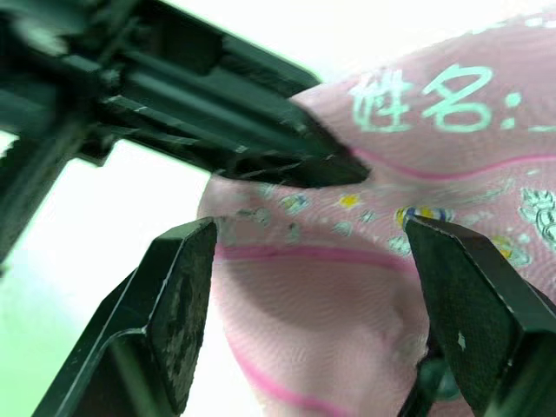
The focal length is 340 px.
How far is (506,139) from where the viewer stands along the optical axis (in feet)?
0.289

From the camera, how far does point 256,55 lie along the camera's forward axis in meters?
0.087

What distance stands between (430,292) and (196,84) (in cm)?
7.8

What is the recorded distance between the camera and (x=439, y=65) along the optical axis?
7.6 cm

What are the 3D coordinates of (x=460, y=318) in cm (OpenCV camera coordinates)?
(3.8, 2.4, 7.1)

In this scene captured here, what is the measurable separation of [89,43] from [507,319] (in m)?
0.092

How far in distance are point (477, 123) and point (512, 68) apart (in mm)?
14

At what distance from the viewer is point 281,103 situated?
8.5cm

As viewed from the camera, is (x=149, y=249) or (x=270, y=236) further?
(x=270, y=236)

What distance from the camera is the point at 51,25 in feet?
0.201

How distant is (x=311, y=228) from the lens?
0.117 meters

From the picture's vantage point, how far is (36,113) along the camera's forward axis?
0.227 feet

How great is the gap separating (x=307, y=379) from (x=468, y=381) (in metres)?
0.059

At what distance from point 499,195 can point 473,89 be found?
0.044 metres

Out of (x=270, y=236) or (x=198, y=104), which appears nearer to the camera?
(x=198, y=104)

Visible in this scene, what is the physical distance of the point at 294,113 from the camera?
84mm

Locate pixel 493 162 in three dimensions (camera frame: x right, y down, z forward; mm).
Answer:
(62, -13, 97)

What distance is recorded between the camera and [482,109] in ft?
0.265

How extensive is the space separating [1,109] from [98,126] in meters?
0.018

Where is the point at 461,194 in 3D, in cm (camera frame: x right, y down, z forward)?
(5.8, -0.4, 10.8)

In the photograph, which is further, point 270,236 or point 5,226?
point 270,236
